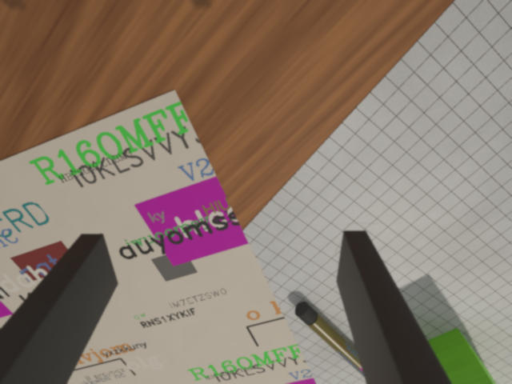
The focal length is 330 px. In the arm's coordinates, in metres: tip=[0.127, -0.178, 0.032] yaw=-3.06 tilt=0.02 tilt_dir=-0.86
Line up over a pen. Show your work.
Pen: pixel (328, 334)
Where the gripper would land: (240, 156)
Error right in the image ≈ 0.052 m
Error up in the image ≈ -0.117 m
Image right, in the arm's axes = (cos(yaw), sin(yaw)) = (cos(-3.06), sin(-3.06)) = (-0.997, -0.082)
Image up, in the arm's axes = (-sin(yaw), cos(yaw)) = (0.082, -0.997)
Move = error right * image right + error up * image up = 0.052 * (-0.997, -0.082) + (-0.117) * (0.082, -0.997) = (-0.061, 0.112) m
New position = tip + move = (0.127, -0.178) + (-0.061, 0.112) = (0.066, -0.066) m
Distance to move = sqrt((-0.061)^2 + 0.112^2) = 0.128 m
Lined up before moving (within 0.02 m)? 0.128 >= 0.02, so no
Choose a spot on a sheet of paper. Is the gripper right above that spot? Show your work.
Sheet of paper: pixel (158, 249)
Where the gripper would land: (240, 156)
Error right in the image ≈ -0.050 m
Error up in the image ≈ -0.056 m
Image right, in the arm's axes = (cos(yaw), sin(yaw)) = (cos(-3.06), sin(-3.06)) = (-0.997, -0.082)
Image up, in the arm's axes = (-sin(yaw), cos(yaw)) = (0.082, -0.997)
Move = error right * image right + error up * image up = -0.050 * (-0.997, -0.082) + (-0.056) * (0.082, -0.997) = (0.045, 0.060) m
New position = tip + move = (0.127, -0.178) + (0.045, 0.060) = (0.172, -0.118) m
Distance to move = sqrt(0.045^2 + 0.060^2) = 0.075 m
Lined up (within 0.02 m)? 0.075 >= 0.02, so no
